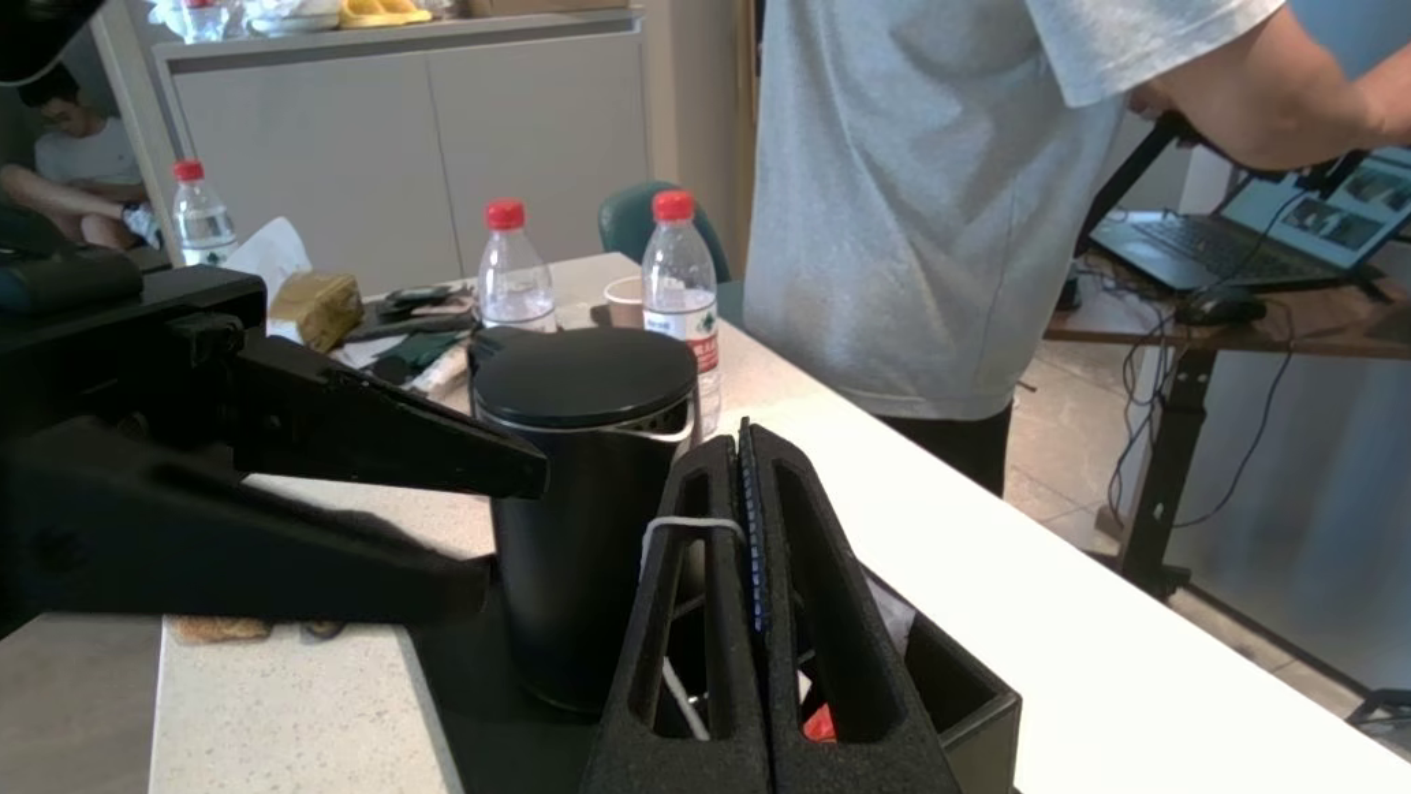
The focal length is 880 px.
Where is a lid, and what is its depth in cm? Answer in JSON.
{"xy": [593, 377], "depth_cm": 45.0}
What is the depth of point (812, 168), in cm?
88.6
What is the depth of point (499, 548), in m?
0.490
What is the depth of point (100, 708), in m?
1.813
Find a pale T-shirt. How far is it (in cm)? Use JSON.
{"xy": [940, 100], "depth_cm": 78.3}
